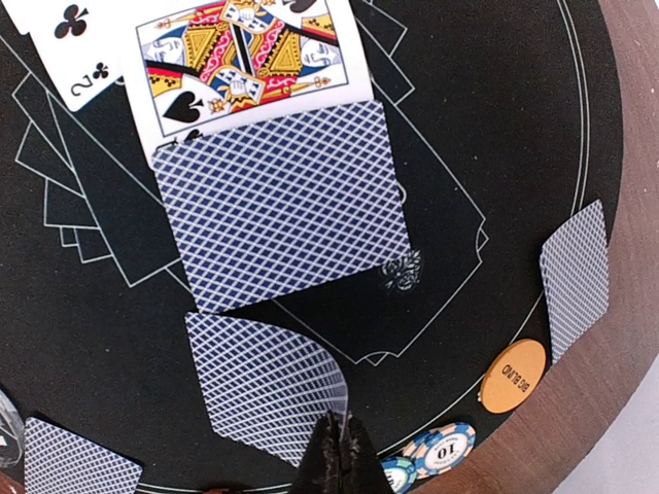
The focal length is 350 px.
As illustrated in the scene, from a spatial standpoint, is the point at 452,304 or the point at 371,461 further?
the point at 452,304

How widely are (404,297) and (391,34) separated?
10.8 cm

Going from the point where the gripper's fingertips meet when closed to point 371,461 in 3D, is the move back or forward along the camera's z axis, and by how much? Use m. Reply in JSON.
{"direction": "back", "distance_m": 0.025}

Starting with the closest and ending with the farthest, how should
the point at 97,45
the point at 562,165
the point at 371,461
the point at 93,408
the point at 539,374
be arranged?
the point at 371,461
the point at 97,45
the point at 93,408
the point at 562,165
the point at 539,374

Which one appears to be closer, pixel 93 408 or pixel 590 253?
pixel 93 408

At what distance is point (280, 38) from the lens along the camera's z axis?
10.7cm

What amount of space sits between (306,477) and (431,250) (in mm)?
105

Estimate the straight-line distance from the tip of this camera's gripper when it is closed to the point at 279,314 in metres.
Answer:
0.05

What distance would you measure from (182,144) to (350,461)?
106 millimetres

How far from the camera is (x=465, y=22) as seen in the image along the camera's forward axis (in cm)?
12.6

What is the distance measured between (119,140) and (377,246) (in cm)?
10.4

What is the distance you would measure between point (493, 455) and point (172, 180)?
0.26m

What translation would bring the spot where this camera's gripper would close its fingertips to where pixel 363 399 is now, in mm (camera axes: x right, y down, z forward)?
(12, 18, 59)

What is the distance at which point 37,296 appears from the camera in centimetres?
10.3

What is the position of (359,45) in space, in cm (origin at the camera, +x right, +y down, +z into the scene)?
(0.9, -7.4, 11.6)

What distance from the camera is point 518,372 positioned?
0.17 metres

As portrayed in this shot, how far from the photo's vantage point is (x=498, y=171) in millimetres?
145

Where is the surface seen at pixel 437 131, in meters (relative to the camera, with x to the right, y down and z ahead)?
(0.042, -0.046, 0.133)

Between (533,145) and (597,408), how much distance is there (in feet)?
0.86

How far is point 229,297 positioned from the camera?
123mm

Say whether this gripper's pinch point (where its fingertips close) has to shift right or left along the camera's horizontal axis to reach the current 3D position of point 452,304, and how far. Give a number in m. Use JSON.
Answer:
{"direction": "right", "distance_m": 0.052}

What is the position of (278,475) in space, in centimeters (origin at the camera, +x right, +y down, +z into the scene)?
(-2.8, 11.8, 14.9)

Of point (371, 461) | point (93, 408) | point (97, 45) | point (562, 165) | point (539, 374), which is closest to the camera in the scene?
point (371, 461)

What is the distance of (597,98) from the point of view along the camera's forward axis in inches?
6.14

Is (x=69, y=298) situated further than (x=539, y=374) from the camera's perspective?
No

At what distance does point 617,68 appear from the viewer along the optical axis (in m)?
0.16

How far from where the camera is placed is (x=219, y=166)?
0.368 ft
